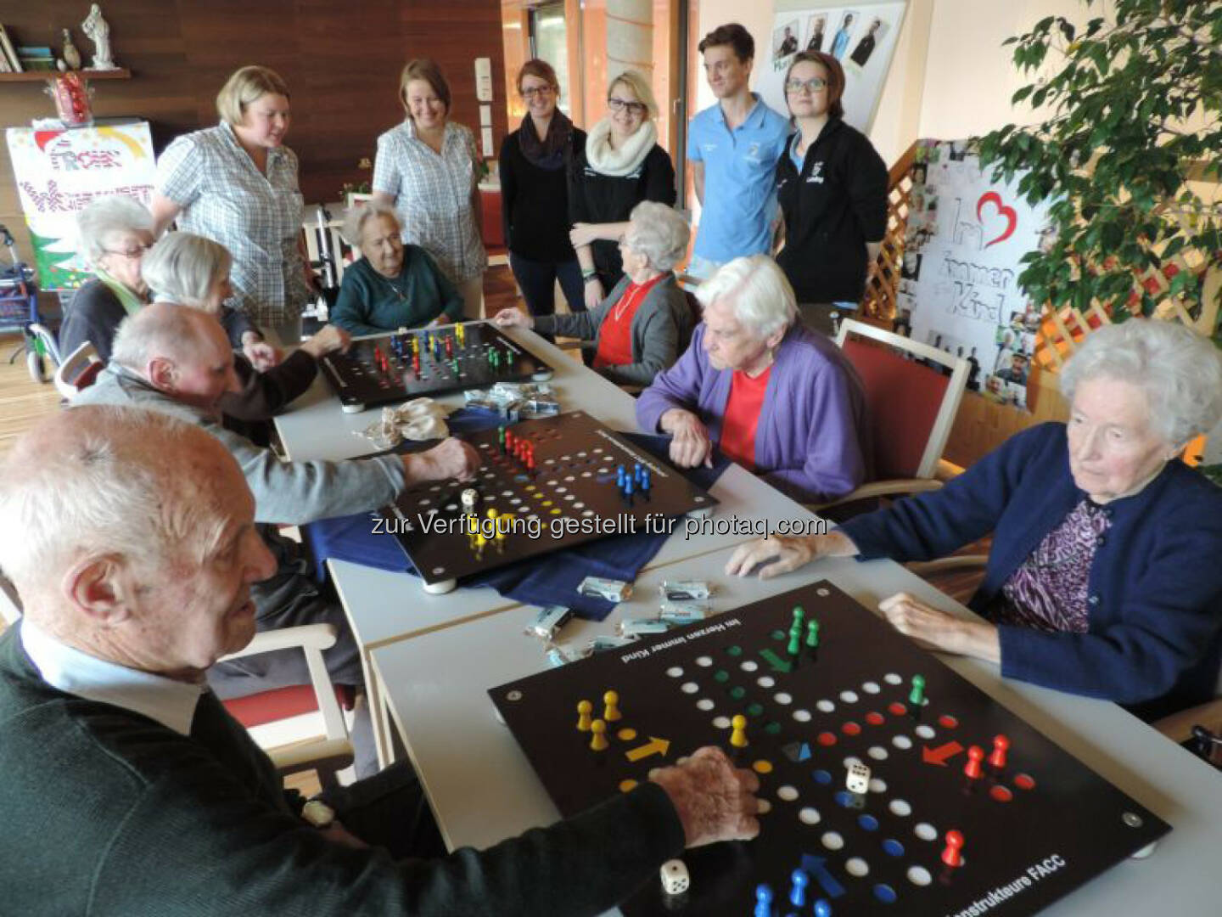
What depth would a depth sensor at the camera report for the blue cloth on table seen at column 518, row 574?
Somewhere near 6.6 ft.
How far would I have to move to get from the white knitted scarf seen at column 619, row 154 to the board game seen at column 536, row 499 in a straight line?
About 7.1 ft apart.
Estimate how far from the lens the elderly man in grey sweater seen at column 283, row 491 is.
Maybe 7.1 ft.
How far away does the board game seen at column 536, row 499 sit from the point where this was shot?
It's about 7.3 ft away.
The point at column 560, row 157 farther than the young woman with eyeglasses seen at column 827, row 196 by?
Close to 2.3 ft.
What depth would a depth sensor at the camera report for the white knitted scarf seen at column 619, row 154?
Roughly 13.2 ft.
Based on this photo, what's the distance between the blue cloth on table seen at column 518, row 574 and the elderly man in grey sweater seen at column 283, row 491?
Roughly 1.7 ft.
